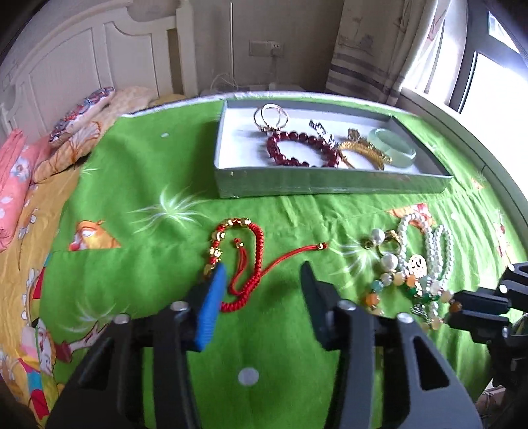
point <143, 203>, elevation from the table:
0 millimetres.
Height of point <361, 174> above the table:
27 millimetres.
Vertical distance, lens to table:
126 millimetres.
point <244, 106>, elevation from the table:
19 millimetres.
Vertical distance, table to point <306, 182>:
16 millimetres.
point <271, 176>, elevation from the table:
23 millimetres.
